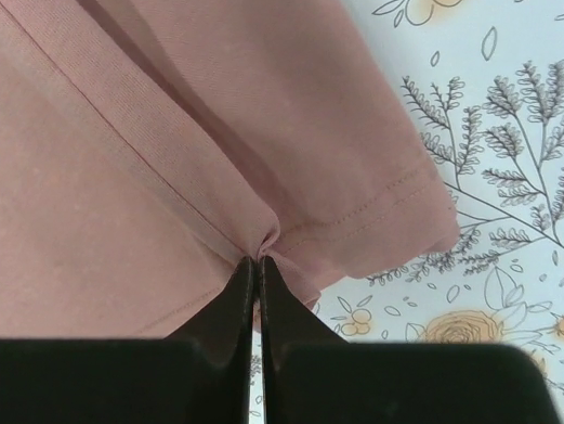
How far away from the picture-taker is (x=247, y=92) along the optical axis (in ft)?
0.471

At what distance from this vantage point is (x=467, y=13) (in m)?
0.136

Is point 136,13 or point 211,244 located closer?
point 136,13

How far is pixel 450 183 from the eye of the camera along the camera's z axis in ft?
0.549

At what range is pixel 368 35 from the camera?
0.139m

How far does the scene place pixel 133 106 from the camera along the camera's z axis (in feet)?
0.450

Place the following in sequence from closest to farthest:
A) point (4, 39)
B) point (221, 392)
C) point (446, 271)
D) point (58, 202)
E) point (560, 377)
point (221, 392), point (4, 39), point (58, 202), point (446, 271), point (560, 377)

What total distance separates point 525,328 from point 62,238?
0.215 meters

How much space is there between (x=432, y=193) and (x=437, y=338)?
8.5cm

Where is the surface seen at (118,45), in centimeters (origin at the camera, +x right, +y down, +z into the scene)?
(-5.4, -5.5, 13.6)

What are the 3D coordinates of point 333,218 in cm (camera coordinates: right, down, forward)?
(2.0, 0.2, 16.5)

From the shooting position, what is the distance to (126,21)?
0.434 ft

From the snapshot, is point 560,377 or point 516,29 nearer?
point 516,29

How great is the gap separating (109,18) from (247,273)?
0.091 meters

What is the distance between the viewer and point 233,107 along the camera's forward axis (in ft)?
0.477

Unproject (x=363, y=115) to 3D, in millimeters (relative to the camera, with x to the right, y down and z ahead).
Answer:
(28, -33, 148)

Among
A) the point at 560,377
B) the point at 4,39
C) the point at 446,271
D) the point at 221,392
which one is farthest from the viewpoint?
the point at 560,377

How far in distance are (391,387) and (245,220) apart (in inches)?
4.80

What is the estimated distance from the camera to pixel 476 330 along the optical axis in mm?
207

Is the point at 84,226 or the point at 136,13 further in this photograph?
the point at 84,226

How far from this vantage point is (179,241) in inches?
6.79

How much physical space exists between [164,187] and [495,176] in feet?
0.410

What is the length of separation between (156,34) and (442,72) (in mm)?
96
